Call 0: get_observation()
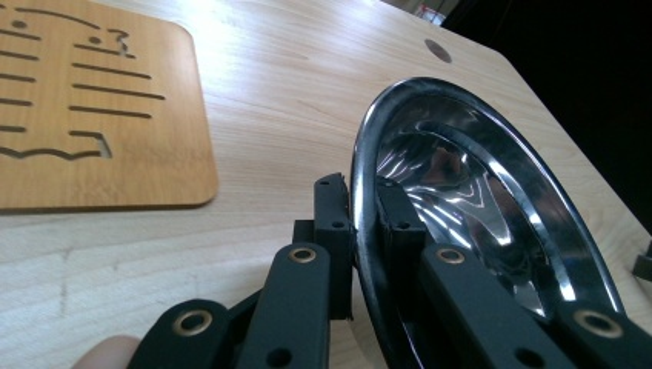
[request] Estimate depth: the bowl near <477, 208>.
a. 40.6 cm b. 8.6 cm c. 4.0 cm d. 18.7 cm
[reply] d
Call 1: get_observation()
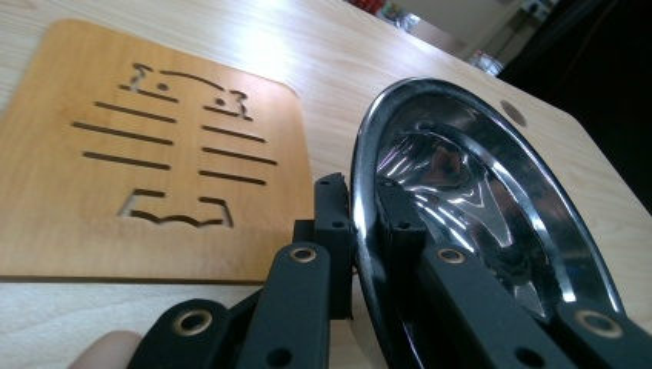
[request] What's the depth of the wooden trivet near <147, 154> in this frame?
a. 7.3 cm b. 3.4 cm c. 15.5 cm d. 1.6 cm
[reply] c
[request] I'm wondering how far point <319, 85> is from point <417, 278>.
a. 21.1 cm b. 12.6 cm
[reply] a
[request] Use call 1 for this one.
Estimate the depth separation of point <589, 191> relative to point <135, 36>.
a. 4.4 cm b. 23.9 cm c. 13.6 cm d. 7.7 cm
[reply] b
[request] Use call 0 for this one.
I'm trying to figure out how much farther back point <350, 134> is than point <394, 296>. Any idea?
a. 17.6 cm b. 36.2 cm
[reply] a
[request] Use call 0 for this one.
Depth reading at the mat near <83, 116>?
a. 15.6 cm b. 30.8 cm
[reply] a
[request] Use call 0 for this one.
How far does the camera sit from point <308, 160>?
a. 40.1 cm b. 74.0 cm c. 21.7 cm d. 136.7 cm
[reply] c
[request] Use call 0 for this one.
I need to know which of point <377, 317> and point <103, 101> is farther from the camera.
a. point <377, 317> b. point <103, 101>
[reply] b
